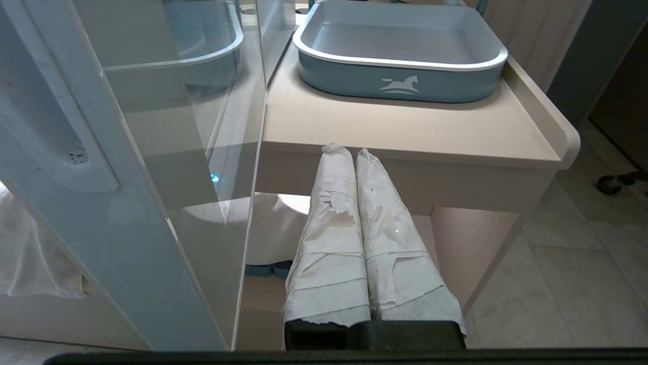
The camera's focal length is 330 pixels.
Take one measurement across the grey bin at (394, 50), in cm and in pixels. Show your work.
Physical size ≈ 32.0 cm
Edges: (295, 44), (506, 57)
Size in pixels = √((506 − 295)² + (57 − 44)²) = 211 px
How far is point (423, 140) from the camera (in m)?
0.43
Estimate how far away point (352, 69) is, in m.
0.48
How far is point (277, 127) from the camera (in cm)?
44.6
